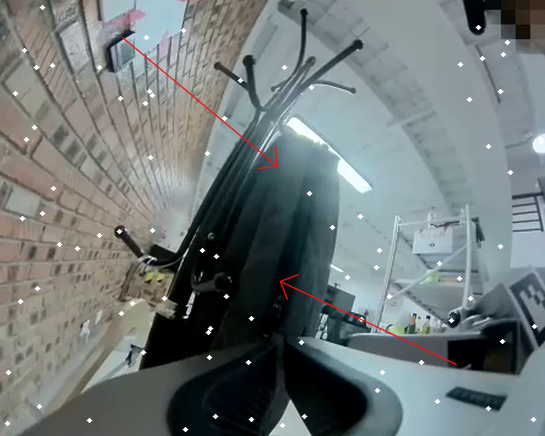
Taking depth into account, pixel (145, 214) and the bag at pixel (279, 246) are one thousand four hundred ninety-five millimetres apart.
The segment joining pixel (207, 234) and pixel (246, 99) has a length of two thousand two hundred forty-seven millimetres.
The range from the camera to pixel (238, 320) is one hundred thirty-nine millimetres.
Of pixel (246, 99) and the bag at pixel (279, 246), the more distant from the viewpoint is pixel (246, 99).
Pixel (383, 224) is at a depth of three thousand twenty millimetres.
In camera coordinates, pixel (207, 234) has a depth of two hundred fifty-seven millimetres.
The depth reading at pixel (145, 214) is one thousand two hundred eighty-six millimetres.
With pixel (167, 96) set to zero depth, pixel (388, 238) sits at two thousand five hundred eighty-two millimetres.
